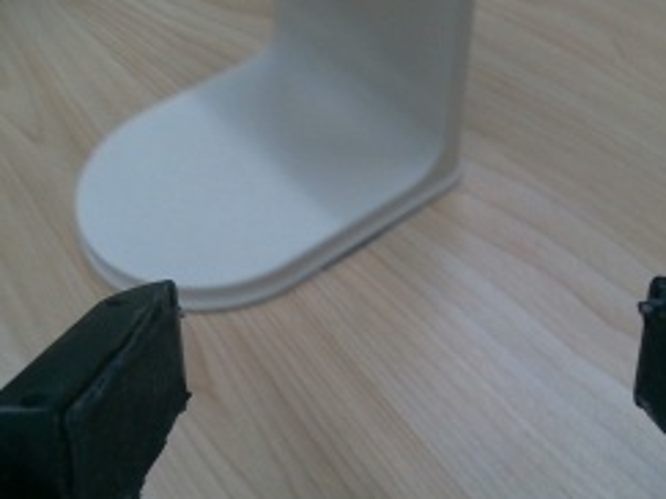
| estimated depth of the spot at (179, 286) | 18.3 centimeters |
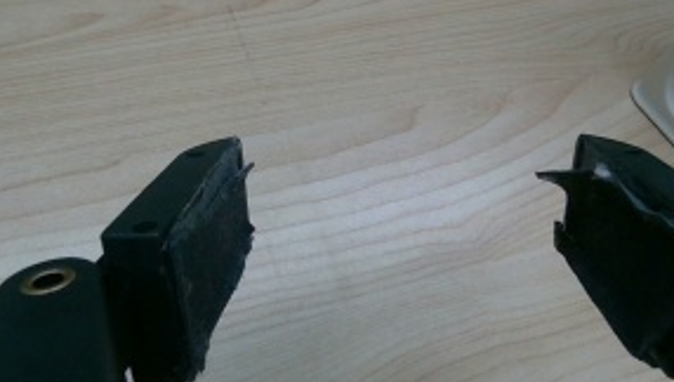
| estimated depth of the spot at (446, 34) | 28.0 centimeters |
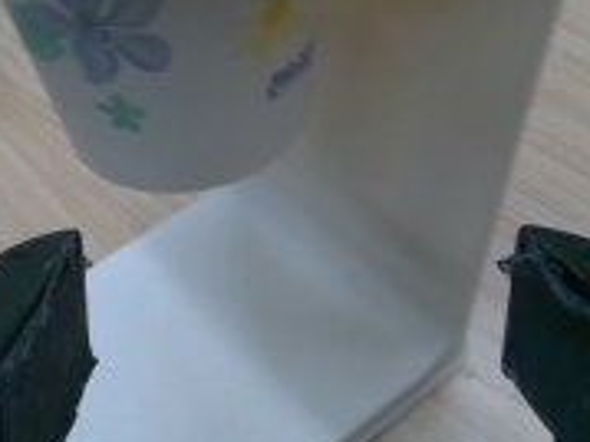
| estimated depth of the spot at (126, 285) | 23.1 centimeters |
